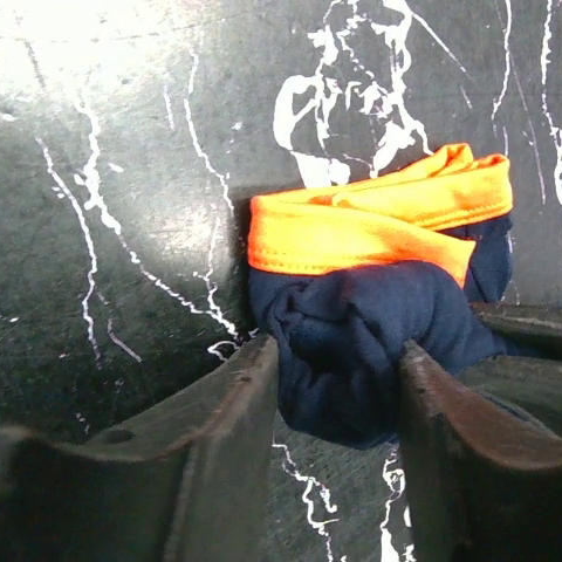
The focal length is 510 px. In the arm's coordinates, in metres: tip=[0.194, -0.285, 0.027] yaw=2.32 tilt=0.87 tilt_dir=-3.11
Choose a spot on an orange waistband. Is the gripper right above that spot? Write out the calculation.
Orange waistband: pixel (328, 228)
Spot straight below the gripper: (333, 345)
Gap right in the image ~ -0.002 m
Gap up in the image ~ 0.035 m
Image right, in the arm's axes = (cos(yaw), sin(yaw)) = (cos(2.32), sin(2.32)) = (-0.681, 0.732)
Image up, in the arm's axes = (-sin(yaw), cos(yaw)) = (-0.732, -0.681)
Move = gap right * image right + gap up * image up = -0.002 * (-0.681, 0.732) + 0.035 * (-0.732, -0.681) = (-0.024, -0.025) m
Target = tip + move = (0.194, -0.285) + (-0.024, -0.025) = (0.170, -0.310) m
Length of the move = sqrt((-0.024)**2 + (-0.025)**2) = 0.035 m
Lined up (within 0.02 m)? 0.035 >= 0.02, so no
